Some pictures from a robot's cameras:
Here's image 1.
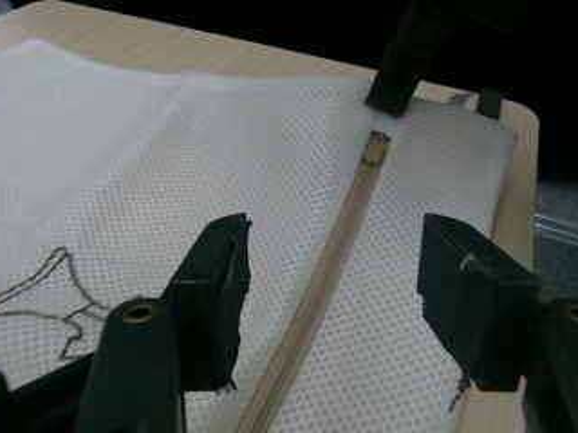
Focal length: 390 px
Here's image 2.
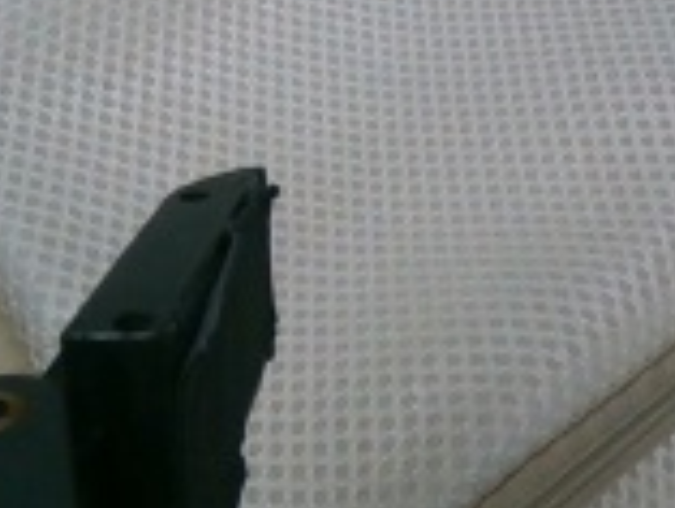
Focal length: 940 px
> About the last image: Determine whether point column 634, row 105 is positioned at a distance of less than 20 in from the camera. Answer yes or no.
Yes
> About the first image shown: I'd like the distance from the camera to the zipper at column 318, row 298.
~8.2 in
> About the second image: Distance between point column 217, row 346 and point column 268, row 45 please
~5.6 in
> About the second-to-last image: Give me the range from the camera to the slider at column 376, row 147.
~9.6 in
